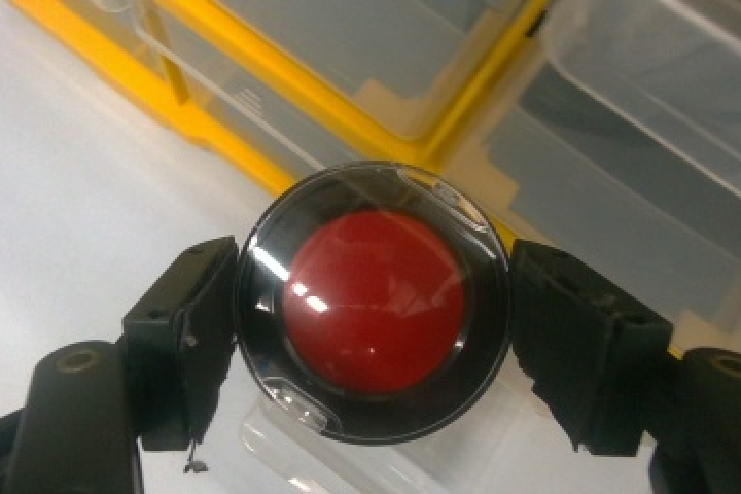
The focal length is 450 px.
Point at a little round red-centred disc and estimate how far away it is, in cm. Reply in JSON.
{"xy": [373, 309], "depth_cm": 8.3}
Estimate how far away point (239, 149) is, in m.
0.235
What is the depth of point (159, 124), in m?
0.260
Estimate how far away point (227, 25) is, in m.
0.143
